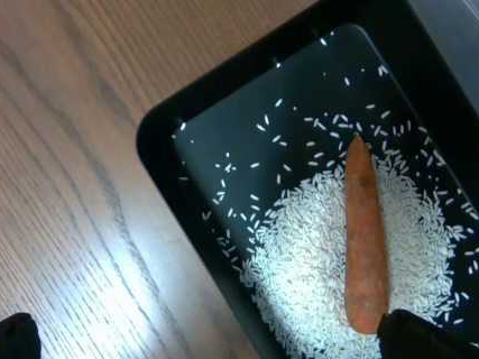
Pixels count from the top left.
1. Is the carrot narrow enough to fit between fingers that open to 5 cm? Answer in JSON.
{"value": true}
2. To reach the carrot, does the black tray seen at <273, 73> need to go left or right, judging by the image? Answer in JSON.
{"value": "right"}
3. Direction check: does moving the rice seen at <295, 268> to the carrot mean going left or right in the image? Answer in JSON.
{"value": "right"}
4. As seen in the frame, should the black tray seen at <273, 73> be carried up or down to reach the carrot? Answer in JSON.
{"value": "down"}
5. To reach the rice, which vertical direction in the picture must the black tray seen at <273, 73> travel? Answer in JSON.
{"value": "down"}
